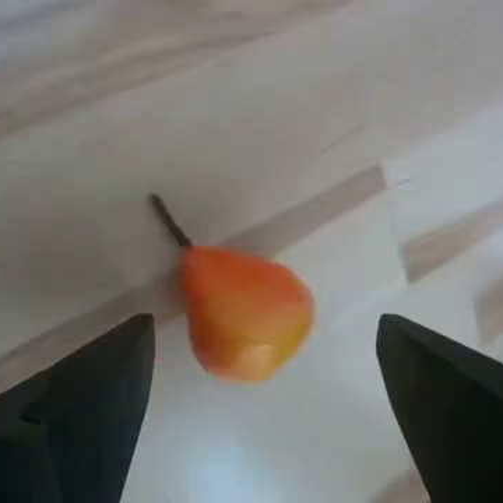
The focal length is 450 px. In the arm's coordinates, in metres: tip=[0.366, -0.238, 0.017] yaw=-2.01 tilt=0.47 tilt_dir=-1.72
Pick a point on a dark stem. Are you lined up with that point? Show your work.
Dark stem: at (157, 203)
Spot straight below the gripper: (275, 334)
Offset right in the picture ≈ -0.022 m
Offset up in the picture ≈ 0.031 m
Picture right, in the arm's axes = (cos(yaw), sin(yaw)) = (cos(-2.01), sin(-2.01)) = (-0.425, -0.905)
Picture up, in the arm's axes = (-sin(yaw), cos(yaw)) = (0.905, -0.425)
Move = offset right * picture right + offset up * picture up = -0.022 * (-0.425, -0.905) + 0.031 * (0.905, -0.425) = (0.037, 0.007) m
New position = tip + move = (0.366, -0.238) + (0.037, 0.007) = (0.403, -0.231) m
Distance to move = sqrt(0.037^2 + 0.007^2) = 0.038 m
Lined up (within 0.02 m)? 0.038 >= 0.02, so no
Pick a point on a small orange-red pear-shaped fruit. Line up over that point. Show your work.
Small orange-red pear-shaped fruit: at (248, 298)
Spot straight below the gripper: (275, 334)
Offset right in the picture ≈ -0.009 m
Offset up in the picture ≈ 0.011 m
Picture right, in the arm's axes = (cos(yaw), sin(yaw)) = (cos(-2.01), sin(-2.01)) = (-0.425, -0.905)
Picture up, in the arm's axes = (-sin(yaw), cos(yaw)) = (0.905, -0.425)
Move = offset right * picture right + offset up * picture up = -0.009 * (-0.425, -0.905) + 0.011 * (0.905, -0.425) = (0.014, 0.003) m
New position = tip + move = (0.366, -0.238) + (0.014, 0.003) = (0.380, -0.235) m
Distance to move = sqrt(0.014^2 + 0.003^2) = 0.014 m
Lined up before moving (within 0.02 m)? 0.014 < 0.02, so yes
